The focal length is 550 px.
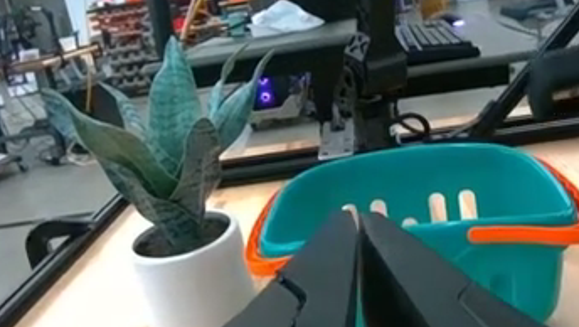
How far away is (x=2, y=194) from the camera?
361.1 cm

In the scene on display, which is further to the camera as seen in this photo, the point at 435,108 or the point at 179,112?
the point at 435,108

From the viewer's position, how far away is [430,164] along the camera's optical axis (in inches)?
20.98

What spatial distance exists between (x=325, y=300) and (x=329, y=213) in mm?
460

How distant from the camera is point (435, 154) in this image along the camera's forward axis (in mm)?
530

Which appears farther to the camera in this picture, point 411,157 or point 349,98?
point 349,98

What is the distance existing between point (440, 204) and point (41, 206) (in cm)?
317.6

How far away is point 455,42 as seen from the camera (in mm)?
1063

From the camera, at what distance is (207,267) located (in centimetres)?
45.7

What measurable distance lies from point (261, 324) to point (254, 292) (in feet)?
1.461

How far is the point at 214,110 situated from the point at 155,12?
65.5 cm

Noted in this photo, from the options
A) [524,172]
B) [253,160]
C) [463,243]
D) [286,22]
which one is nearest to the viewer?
[463,243]

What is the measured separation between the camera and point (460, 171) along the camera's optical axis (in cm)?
52.0

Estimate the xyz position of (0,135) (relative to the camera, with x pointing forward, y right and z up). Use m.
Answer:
(4.141, -2.171, 0.213)

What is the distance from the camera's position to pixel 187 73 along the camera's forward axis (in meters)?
0.492

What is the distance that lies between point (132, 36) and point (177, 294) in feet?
13.920

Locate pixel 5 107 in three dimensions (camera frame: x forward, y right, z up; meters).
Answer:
(4.208, -2.173, 0.436)

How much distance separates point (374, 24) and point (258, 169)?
11.58 inches

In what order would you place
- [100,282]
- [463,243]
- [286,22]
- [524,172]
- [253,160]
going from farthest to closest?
[286,22], [253,160], [100,282], [524,172], [463,243]

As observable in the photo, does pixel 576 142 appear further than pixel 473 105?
No

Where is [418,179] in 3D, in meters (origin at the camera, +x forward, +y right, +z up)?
(0.539, 0.128, -0.015)

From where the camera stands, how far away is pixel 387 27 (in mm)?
670

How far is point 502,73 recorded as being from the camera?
0.990 metres
